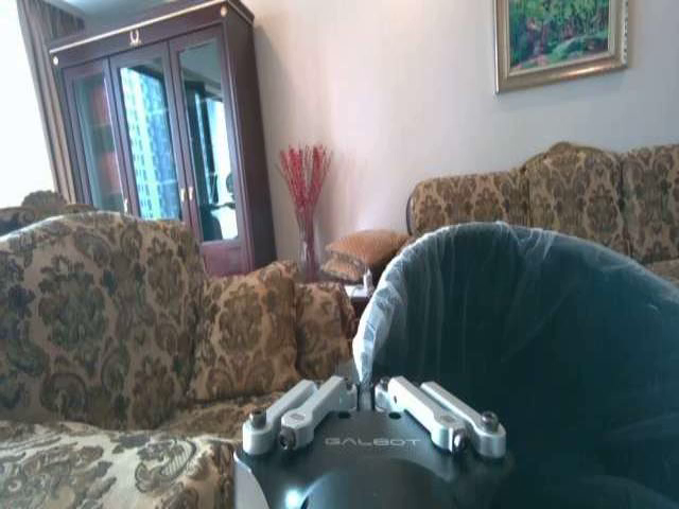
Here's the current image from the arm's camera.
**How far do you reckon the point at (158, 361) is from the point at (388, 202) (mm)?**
1866 millimeters

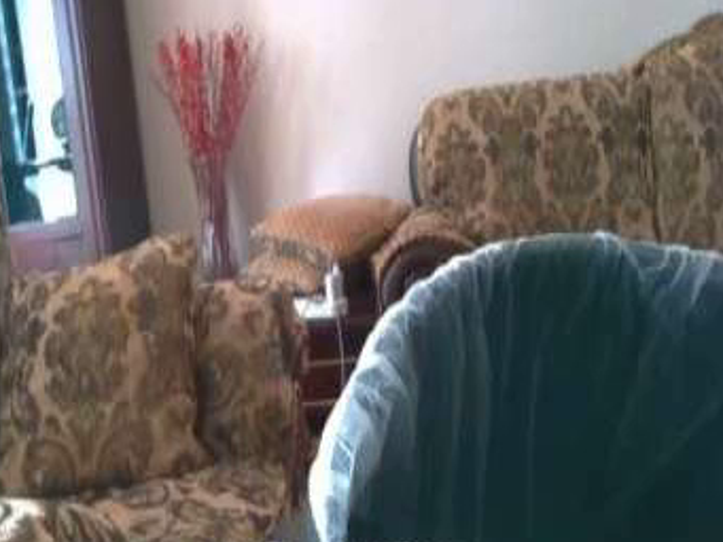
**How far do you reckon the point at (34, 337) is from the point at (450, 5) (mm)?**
1849 millimeters

